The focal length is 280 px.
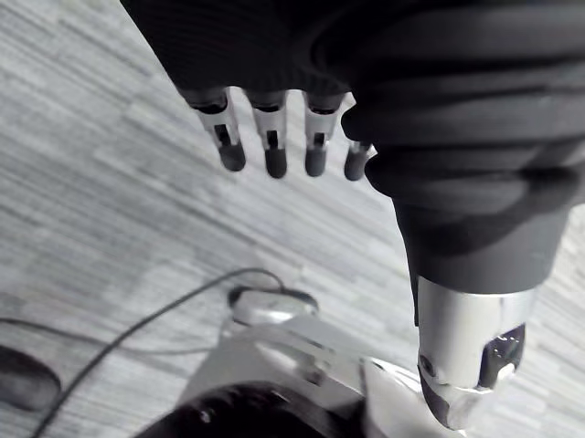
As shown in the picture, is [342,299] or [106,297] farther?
[342,299]

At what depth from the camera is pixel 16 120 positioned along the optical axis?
0.442 meters

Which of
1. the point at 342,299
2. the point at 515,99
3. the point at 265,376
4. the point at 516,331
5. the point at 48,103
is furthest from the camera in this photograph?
the point at 342,299

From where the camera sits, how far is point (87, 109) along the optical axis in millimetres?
479

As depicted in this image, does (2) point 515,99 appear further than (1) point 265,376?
No

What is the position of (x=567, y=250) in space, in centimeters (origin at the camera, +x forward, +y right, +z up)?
(102.2, 101.1, -8.6)

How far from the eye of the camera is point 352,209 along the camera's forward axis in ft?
2.195

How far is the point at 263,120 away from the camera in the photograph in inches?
6.38

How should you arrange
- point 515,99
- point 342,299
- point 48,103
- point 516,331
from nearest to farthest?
point 515,99, point 516,331, point 48,103, point 342,299

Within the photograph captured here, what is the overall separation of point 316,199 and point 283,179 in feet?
0.296

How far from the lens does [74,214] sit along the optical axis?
0.468 metres

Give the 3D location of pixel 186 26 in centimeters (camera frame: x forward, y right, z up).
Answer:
(7.1, -3.0, 5.2)

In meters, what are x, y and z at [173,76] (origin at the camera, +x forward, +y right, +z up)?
(0.094, -0.043, 0.052)

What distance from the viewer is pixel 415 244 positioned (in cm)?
8.2

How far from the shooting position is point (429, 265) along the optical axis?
82 millimetres

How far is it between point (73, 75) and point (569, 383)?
174.7 centimetres

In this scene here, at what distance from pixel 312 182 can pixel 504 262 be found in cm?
57.0

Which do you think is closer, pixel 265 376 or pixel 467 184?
pixel 467 184

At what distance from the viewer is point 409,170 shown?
0.064 metres

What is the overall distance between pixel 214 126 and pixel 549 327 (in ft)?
4.312

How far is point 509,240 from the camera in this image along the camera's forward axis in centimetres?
6.8

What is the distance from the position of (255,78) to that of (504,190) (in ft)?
0.249

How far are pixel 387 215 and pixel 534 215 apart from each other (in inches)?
26.29
